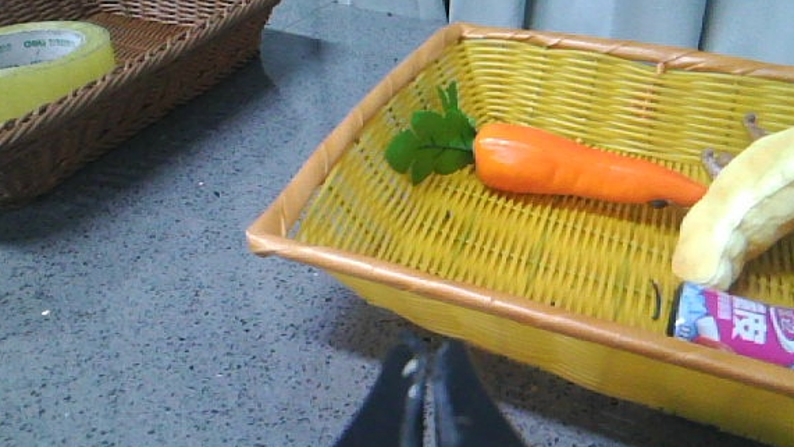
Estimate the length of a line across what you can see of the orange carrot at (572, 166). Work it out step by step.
Actual size ≈ 13.3 cm
Endpoints: (474, 152), (704, 185)
Size in pixels = √((704 - 474)² + (185 - 152)²) = 232 px
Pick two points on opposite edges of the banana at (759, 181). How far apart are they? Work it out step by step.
Actual size ≈ 4.9 cm
Endpoints: (740, 155), (793, 230)
Size in pixels = √((793 - 740)² + (230 - 155)²) = 92 px
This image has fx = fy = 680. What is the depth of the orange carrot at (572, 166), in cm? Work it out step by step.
Distance from the camera = focal length · actual size / size in pixels = 680 · 13.3 / 232 = 39.0 cm
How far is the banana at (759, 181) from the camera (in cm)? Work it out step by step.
Distance from the camera = focal length · actual size / size in pixels = 680 · 4.9 / 92 = 36.2 cm
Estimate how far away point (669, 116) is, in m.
0.460
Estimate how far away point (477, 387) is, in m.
0.094
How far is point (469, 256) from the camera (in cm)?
37.2
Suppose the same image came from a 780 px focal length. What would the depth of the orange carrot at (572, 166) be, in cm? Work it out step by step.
Distance from the camera = focal length · actual size / size in pixels = 780 · 13.3 / 232 = 44.7 cm
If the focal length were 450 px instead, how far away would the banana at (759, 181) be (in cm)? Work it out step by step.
Distance from the camera = focal length · actual size / size in pixels = 450 · 4.9 / 92 = 24.0 cm
